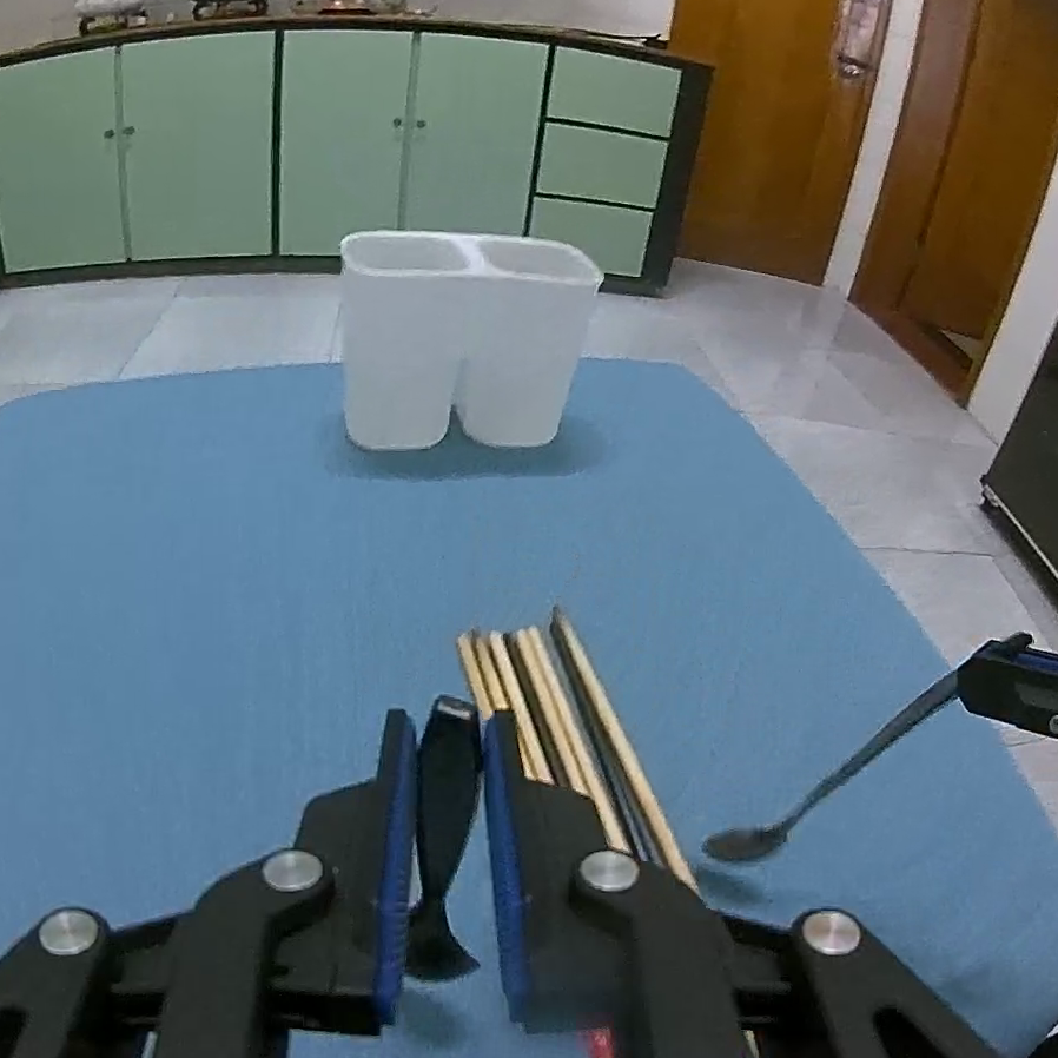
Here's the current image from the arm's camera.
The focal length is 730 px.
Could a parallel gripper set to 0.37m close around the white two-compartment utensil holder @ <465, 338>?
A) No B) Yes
B)
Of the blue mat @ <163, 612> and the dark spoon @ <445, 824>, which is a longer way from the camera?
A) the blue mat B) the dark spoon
A)
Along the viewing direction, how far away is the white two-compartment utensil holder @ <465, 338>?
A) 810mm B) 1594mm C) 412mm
C)
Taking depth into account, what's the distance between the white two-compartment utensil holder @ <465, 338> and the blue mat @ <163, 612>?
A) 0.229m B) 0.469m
A)
